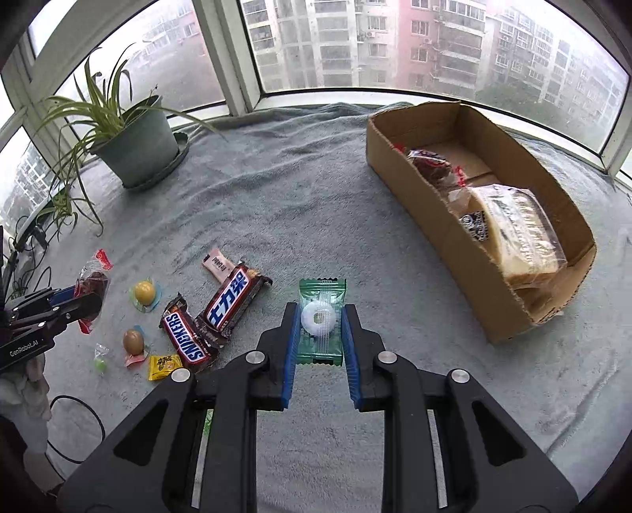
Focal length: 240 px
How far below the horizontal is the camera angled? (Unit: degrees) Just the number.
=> 60
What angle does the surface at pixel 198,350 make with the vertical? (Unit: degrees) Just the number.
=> 69
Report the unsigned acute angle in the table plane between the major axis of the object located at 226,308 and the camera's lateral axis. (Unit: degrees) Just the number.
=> 51
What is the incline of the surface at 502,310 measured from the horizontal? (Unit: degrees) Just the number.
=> 87
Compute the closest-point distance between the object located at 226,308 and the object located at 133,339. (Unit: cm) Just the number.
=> 7.3
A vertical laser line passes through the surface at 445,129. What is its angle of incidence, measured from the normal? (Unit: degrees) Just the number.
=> 79
